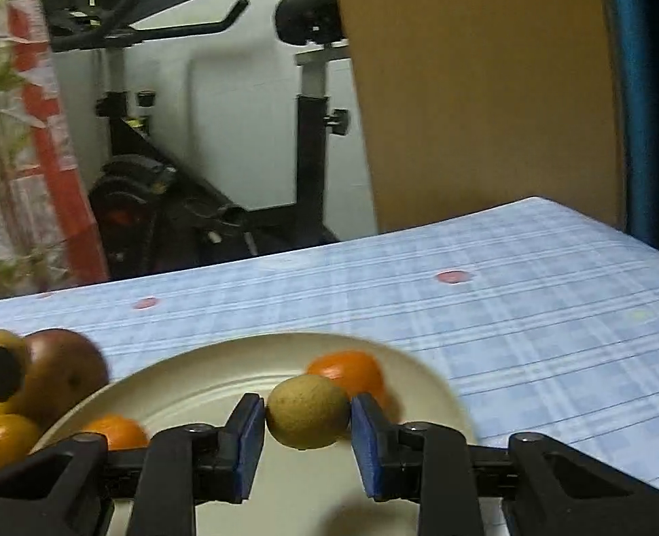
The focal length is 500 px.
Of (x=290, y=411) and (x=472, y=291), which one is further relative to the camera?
(x=472, y=291)

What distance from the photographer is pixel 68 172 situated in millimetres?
1149

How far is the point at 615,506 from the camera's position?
0.194 ft

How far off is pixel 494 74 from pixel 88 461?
21.61 inches

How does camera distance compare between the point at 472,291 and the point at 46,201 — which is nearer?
the point at 472,291

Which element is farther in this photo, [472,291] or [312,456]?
[472,291]

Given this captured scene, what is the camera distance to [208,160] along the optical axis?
4.843ft

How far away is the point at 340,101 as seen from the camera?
1.172 meters

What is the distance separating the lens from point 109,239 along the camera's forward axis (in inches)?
52.98

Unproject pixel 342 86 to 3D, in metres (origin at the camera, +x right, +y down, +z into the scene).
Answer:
(0.033, -0.431, 1.158)

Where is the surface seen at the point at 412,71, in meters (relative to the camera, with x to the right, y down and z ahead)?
(0.097, -0.227, 0.553)

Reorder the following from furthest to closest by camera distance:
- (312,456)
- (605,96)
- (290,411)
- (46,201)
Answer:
(46,201) > (605,96) > (312,456) > (290,411)

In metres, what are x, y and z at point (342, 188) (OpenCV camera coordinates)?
(0.035, -0.202, 1.288)

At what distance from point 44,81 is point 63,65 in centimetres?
41.3

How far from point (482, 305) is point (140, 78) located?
148.0 cm

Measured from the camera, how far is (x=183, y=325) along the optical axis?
0.380m

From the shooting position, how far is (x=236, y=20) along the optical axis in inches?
46.81

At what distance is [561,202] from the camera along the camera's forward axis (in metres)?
0.536

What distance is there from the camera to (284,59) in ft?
4.102

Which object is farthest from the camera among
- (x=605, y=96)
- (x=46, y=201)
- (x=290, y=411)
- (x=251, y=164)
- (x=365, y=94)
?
(x=251, y=164)

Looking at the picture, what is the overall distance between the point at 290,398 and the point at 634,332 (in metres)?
0.225

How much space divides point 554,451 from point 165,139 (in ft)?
5.229

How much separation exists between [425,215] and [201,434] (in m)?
0.554
